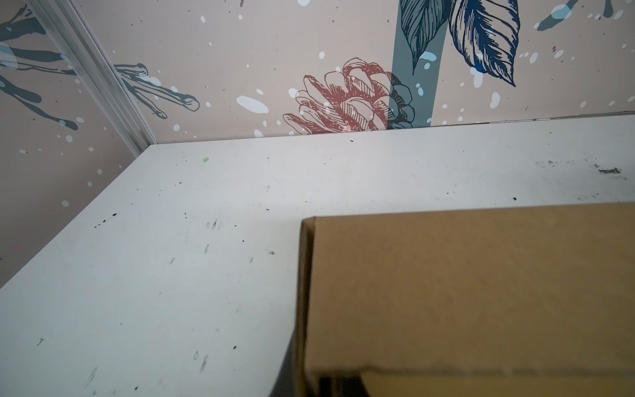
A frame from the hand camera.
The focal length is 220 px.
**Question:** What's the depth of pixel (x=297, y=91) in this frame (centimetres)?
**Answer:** Approximately 44.5 centimetres

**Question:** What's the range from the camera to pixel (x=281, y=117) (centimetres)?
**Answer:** Approximately 47.8 centimetres

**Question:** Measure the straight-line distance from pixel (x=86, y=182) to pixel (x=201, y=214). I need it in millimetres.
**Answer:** Approximately 286 millimetres

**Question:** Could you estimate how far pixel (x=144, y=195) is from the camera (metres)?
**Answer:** Approximately 0.366 metres

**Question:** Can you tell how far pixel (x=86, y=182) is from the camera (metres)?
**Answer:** Approximately 0.418 metres

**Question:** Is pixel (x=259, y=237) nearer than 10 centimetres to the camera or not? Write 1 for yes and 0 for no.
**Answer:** 0

